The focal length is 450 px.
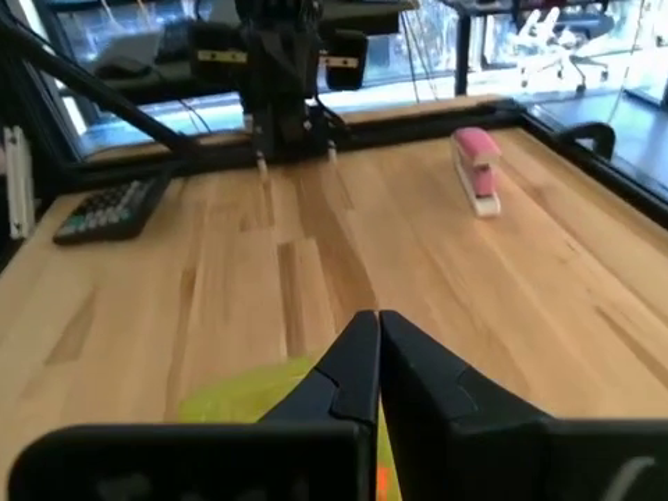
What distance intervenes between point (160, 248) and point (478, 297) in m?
0.36

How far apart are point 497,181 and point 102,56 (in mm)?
913

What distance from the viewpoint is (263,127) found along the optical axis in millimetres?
638

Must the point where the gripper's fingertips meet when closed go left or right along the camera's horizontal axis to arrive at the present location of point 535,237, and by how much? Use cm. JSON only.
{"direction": "right", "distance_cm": 20.7}

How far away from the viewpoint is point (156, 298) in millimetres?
459

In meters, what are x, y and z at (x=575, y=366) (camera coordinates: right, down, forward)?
(0.187, 0.090, 0.345)

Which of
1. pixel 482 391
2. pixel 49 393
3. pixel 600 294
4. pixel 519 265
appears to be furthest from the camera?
pixel 519 265

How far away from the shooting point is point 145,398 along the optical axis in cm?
35.6

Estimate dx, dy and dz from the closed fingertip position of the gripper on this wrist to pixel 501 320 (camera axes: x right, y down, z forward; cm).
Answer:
(13.5, 4.3, 28.2)

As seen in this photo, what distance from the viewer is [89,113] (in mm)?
714

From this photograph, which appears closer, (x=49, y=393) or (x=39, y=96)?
(x=49, y=393)

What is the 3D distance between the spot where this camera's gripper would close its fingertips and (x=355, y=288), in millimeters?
336

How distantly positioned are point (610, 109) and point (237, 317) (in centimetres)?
354.1

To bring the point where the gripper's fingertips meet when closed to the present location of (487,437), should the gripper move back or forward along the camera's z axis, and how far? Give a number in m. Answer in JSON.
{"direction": "back", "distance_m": 0.062}

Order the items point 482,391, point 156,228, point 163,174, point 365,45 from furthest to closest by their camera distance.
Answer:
point 163,174, point 156,228, point 365,45, point 482,391

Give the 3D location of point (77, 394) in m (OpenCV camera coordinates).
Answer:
(-0.208, 0.117, 0.365)

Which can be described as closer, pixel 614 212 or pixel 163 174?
pixel 614 212

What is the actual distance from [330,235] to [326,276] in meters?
0.07

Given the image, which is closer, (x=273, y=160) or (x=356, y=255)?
(x=356, y=255)

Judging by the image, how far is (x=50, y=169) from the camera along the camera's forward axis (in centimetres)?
65.1

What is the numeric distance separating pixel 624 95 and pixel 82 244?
383.4 centimetres

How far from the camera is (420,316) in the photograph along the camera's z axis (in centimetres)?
40.5

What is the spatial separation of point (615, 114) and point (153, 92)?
3163mm

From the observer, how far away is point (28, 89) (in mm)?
597

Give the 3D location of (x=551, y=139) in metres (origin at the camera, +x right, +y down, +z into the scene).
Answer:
(0.322, -0.164, 0.661)

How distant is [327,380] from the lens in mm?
70

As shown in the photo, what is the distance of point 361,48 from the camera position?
511 millimetres
